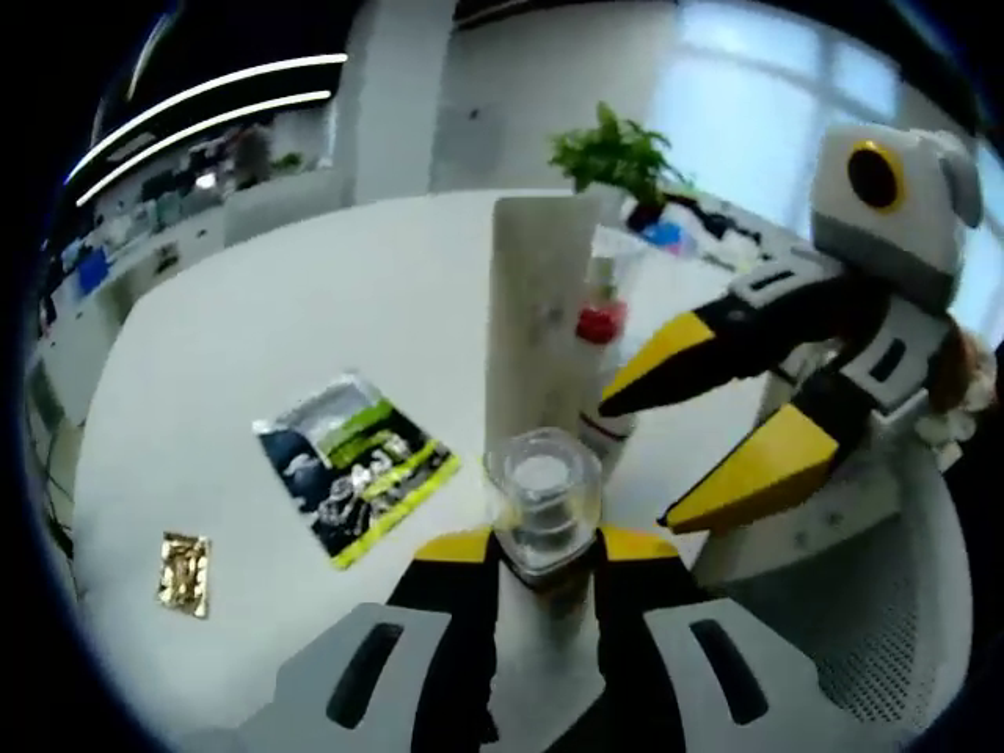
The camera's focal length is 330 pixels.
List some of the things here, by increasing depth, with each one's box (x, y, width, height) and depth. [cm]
- bottle with red cap: [576, 287, 61, 195], 15.5 cm
- black and green snack bag: [254, 373, 204, 196], 21.2 cm
- green potted plant: [549, 102, 143, 129], 74.9 cm

